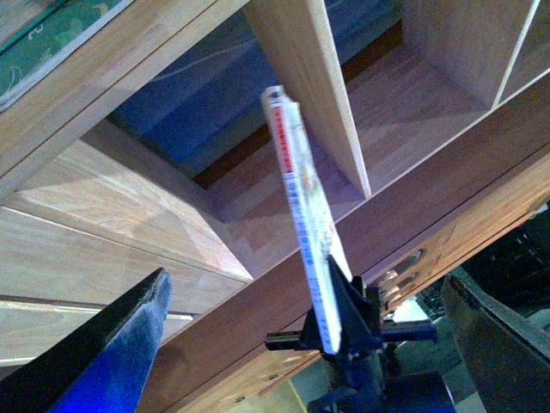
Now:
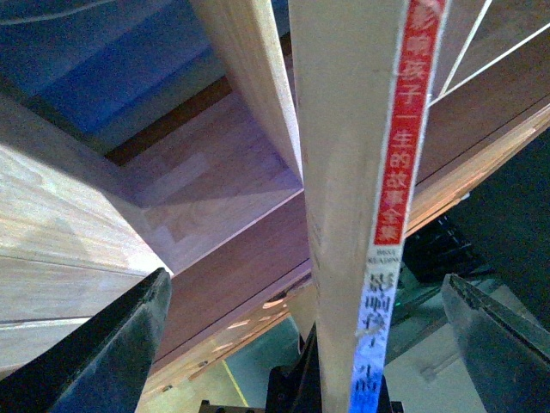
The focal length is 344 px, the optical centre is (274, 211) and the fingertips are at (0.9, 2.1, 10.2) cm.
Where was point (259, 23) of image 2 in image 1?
[325, 57]
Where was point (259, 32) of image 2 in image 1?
[325, 64]
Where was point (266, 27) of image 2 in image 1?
[330, 59]
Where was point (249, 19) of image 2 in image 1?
[317, 56]
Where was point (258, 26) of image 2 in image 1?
[324, 60]
